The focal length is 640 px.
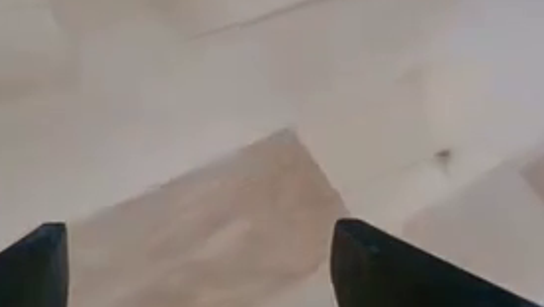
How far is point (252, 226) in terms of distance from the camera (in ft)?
0.693

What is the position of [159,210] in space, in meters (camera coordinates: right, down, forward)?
(-0.036, 0.018, 0.200)

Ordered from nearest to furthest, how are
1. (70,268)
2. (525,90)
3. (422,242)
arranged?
(70,268) < (422,242) < (525,90)

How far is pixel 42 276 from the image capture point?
0.267 ft

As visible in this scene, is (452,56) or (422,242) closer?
(422,242)

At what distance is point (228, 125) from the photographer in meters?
0.226

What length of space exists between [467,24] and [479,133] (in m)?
0.058

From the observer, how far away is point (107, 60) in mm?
217

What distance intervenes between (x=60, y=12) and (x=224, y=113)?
0.069 meters

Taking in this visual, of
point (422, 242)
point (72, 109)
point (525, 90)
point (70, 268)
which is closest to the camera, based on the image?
point (70, 268)

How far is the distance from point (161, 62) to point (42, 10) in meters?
0.046

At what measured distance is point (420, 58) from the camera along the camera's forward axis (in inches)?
11.09

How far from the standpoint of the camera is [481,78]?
29.1 cm

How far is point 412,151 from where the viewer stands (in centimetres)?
25.5

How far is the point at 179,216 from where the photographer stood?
0.202 m

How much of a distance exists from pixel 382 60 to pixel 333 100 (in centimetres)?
3.5

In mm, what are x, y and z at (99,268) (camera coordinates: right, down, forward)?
(-51, 34, 183)

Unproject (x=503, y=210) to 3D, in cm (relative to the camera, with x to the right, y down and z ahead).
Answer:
(8.4, 2.1, 26.0)

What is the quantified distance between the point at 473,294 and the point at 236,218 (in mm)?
133

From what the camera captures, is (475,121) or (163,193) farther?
(475,121)

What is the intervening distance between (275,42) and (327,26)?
0.027 meters

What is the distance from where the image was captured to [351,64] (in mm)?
264

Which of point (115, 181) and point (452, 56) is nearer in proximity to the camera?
point (115, 181)
